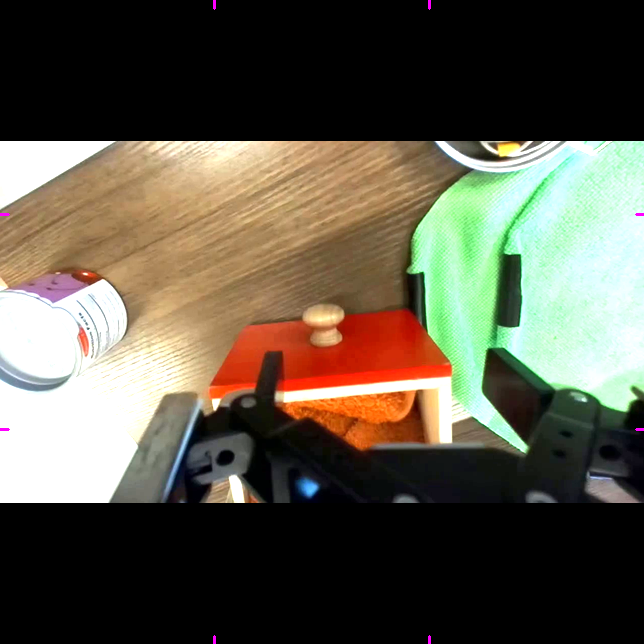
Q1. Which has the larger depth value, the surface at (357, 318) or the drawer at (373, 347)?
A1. surface at (357, 318)

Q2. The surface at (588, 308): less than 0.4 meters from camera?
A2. Yep.

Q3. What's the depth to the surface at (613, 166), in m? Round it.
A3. 0.21

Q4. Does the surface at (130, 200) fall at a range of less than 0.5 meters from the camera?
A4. Yep.

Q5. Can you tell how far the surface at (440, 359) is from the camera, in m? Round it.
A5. 0.18

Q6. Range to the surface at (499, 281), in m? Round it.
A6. 0.24

